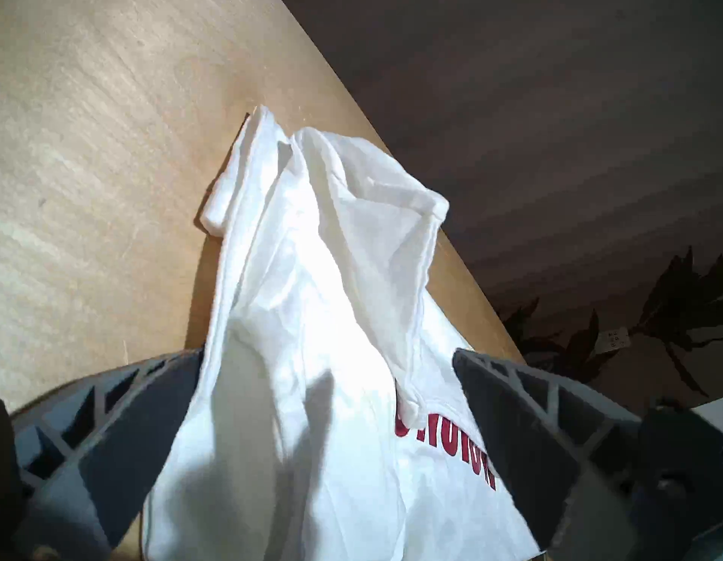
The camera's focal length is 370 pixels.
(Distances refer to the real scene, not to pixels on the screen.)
the point at <558, 467> → the point at <666, 32> length: 1.11m
the point at <16, 240> distance from viewpoint: 0.08m
the point at <370, 316> camera range: 0.19m
